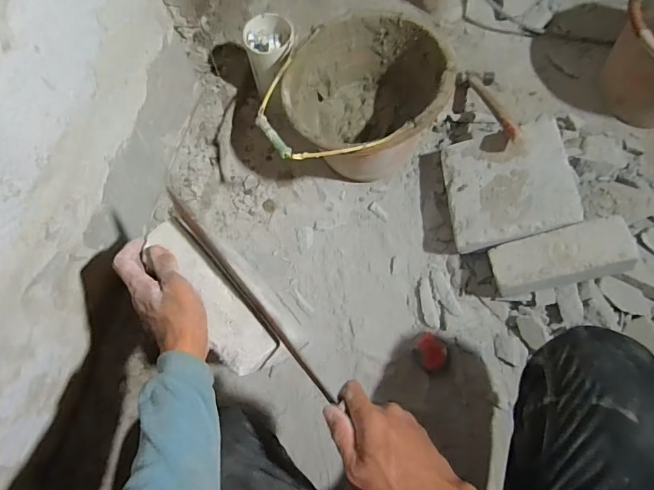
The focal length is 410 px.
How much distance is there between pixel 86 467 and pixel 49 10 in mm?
617

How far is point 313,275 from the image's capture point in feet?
2.512

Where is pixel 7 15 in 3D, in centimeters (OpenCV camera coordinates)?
(-30.5, -21.9, 39.8)

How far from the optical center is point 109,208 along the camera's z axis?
1.949 feet

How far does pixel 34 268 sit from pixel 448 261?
2.068ft

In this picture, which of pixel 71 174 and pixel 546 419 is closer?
pixel 546 419

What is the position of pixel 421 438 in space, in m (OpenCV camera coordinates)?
(0.091, 0.186, 0.388)

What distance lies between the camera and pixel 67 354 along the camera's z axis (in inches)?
22.71

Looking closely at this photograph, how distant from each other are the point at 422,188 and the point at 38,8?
0.633 metres

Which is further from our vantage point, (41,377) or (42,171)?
(41,377)

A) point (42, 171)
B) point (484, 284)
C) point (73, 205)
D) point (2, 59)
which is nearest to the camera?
point (2, 59)

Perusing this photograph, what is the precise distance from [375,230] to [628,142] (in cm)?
57.6

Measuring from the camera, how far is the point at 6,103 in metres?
0.416

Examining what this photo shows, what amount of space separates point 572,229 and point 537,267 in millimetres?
84

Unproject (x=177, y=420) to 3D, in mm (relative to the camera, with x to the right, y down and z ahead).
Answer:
(-131, 154, 362)

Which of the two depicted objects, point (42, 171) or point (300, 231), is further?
point (300, 231)

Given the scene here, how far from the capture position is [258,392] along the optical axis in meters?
0.705

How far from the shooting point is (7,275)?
45.7 centimetres

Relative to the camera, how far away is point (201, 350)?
0.430 metres

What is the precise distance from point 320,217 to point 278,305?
18.7 centimetres

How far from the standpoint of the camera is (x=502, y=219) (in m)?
0.672

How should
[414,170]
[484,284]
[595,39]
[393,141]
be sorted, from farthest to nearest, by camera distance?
[595,39] > [414,170] > [484,284] > [393,141]

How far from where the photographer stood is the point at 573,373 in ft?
1.428
